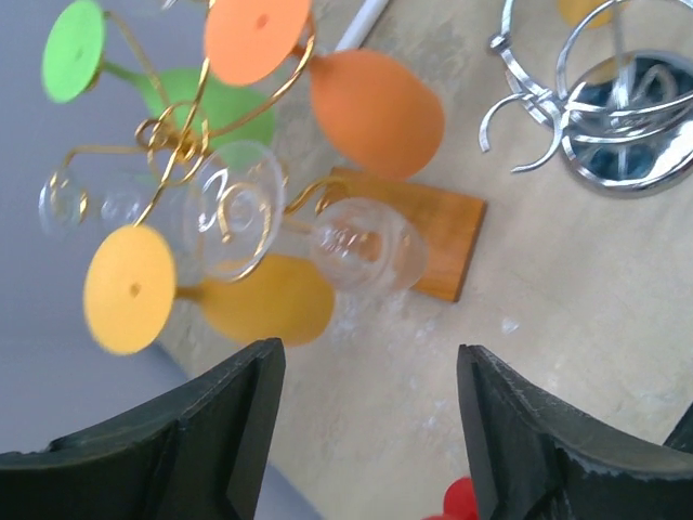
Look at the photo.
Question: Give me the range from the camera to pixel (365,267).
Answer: roughly 31.3 centimeters

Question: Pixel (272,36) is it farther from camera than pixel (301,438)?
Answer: nope

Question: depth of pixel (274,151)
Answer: roughly 70.0 centimeters

